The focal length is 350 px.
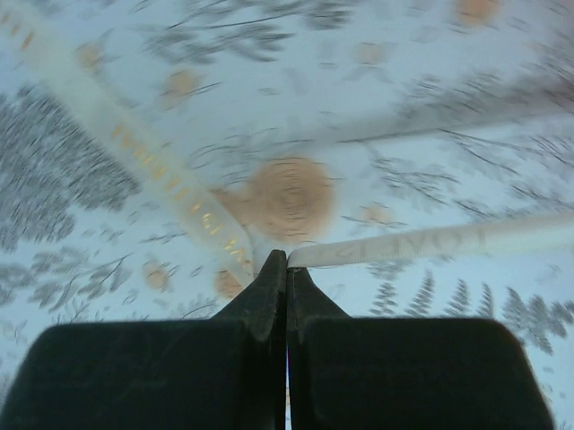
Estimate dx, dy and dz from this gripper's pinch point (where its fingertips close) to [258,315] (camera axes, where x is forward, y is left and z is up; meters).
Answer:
(-0.068, 0.007, -0.004)

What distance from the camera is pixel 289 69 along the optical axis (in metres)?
0.165

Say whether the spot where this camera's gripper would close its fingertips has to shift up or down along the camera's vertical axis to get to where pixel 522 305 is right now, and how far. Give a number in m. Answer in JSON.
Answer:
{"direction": "down", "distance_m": 0.029}

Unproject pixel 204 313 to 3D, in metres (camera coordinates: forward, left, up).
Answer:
(0.203, 0.046, -0.056)

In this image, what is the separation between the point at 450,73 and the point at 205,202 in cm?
13.4

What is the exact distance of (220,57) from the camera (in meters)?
0.166

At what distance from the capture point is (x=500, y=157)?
0.167 meters

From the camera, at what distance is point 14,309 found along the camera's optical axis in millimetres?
214

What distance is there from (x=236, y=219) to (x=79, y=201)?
88 millimetres

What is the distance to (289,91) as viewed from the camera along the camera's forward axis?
168mm

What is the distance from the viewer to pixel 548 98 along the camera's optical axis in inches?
6.27

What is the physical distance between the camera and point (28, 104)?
0.591 feet

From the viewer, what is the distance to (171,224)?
0.625 feet

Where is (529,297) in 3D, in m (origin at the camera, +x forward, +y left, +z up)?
(0.184, -0.130, -0.044)

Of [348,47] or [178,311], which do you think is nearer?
[348,47]

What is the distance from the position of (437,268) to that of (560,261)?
6.1 cm

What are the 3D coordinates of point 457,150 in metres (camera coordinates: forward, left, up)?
(0.168, -0.084, 0.032)

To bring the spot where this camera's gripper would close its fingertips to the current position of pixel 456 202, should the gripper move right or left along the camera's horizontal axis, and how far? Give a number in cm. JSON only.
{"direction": "right", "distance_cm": 8.5}

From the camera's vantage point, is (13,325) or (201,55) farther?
(13,325)

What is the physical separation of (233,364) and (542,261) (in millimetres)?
198

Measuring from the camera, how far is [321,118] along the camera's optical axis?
170mm

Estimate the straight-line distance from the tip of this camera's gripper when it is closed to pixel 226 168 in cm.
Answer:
6.1

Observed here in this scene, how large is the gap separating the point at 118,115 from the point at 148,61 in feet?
0.102

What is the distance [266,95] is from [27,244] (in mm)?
162
